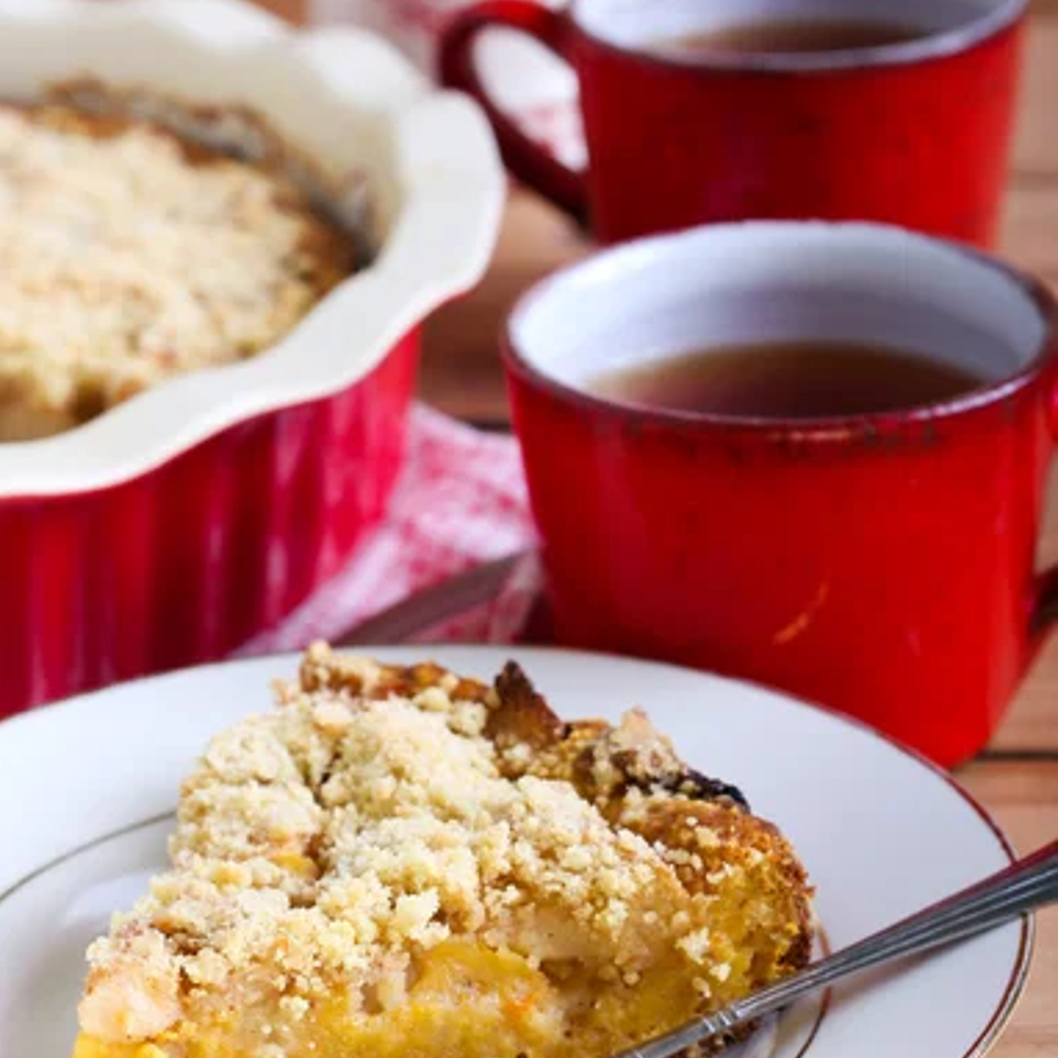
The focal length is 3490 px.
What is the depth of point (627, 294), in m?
0.614
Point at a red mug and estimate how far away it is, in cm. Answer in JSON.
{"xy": [774, 98], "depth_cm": 67.8}
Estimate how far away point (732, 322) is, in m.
0.620
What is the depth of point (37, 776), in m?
0.558
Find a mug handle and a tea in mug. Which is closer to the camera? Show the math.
Mug handle: at (505, 126), depth ≈ 74.8 cm
Tea in mug: at (787, 380), depth ≈ 61.4 cm
Depths: 61.4 < 74.8
Closer to the camera: tea in mug
